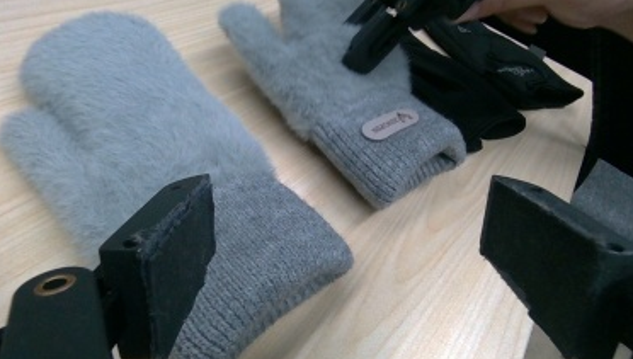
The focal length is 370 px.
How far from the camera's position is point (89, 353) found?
1.91 inches

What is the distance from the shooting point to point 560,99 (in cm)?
34.5

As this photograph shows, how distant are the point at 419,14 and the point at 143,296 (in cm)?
19.9

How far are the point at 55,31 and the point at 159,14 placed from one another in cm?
10.5

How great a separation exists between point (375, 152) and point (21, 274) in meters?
0.168

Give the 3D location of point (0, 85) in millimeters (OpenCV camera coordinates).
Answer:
(-183, -54, 210)

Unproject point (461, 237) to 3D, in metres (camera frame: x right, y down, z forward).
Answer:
(0.086, 0.034, 0.218)

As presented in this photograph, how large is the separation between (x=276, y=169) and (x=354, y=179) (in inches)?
1.89

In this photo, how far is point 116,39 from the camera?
210 mm

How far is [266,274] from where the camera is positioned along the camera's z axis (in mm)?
140

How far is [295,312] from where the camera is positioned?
166mm

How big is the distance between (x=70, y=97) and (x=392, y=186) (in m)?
0.168

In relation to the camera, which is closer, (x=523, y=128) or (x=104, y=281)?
(x=104, y=281)

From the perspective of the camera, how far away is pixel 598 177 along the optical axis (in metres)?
1.196

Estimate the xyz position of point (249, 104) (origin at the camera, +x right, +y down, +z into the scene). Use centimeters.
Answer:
(-4.6, -5.1, 25.1)

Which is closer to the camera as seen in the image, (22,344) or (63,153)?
(22,344)

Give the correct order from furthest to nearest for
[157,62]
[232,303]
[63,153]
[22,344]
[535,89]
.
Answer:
[535,89]
[157,62]
[63,153]
[232,303]
[22,344]

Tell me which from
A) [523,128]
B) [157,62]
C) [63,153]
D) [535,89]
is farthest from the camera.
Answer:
[535,89]

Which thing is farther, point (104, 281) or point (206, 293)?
point (206, 293)

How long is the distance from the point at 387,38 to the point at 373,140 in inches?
2.51

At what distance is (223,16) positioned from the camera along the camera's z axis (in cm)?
24.4

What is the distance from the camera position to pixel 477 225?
0.228m

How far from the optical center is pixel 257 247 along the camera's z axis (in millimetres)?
148
